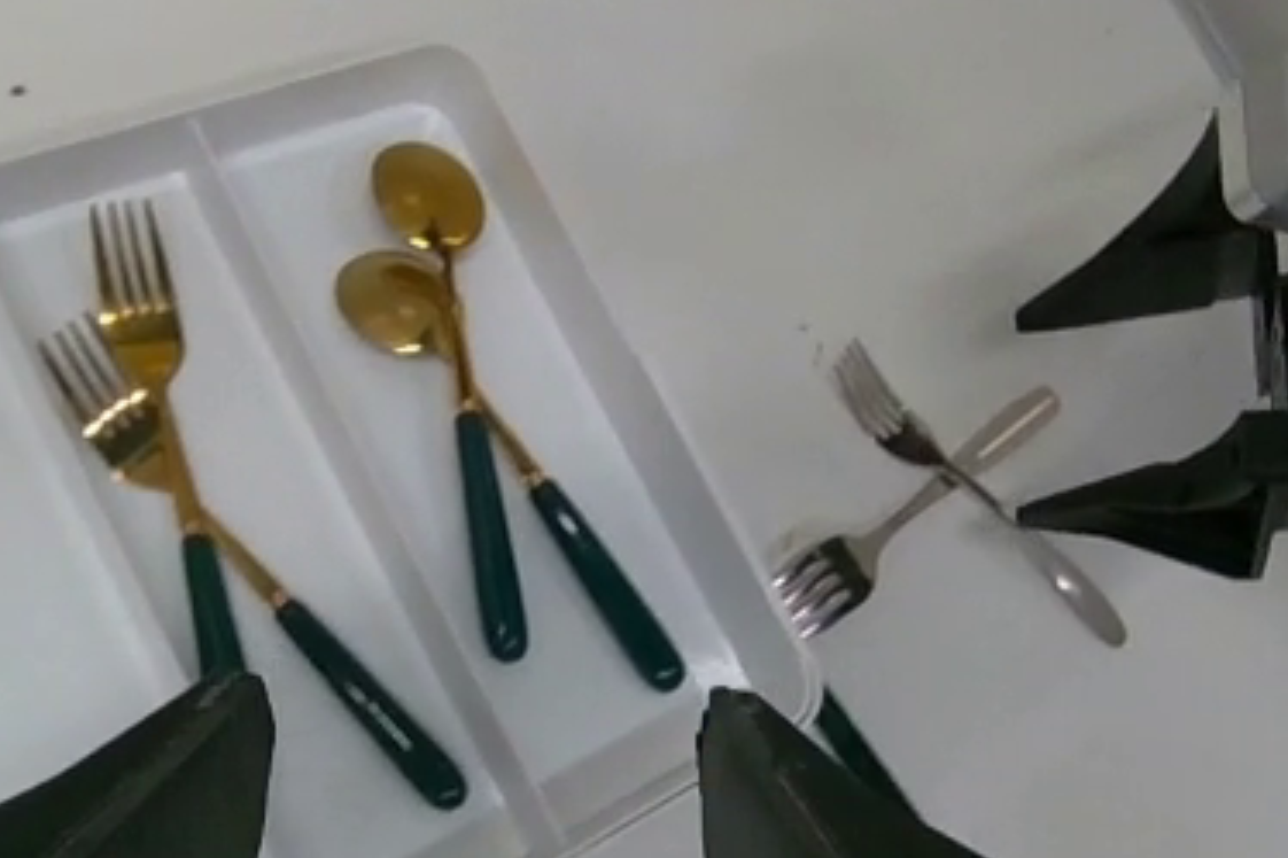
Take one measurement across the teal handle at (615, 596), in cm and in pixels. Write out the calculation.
True span ≈ 8.3 cm
Opposite edges: (539, 482), (674, 686)
Span in the image = √((674 - 539)² + (686 - 482)²) = 245 px
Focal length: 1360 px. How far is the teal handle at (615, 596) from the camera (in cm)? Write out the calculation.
Depth = focal length · true span / span in the image = 1360 · 8.3 / 245 = 46.1 cm
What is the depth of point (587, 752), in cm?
45.2
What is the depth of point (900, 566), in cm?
51.9
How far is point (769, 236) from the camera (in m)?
0.538
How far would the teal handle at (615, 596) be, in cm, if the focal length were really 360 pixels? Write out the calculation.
Depth = focal length · true span / span in the image = 360 · 8.3 / 245 = 12.2 cm
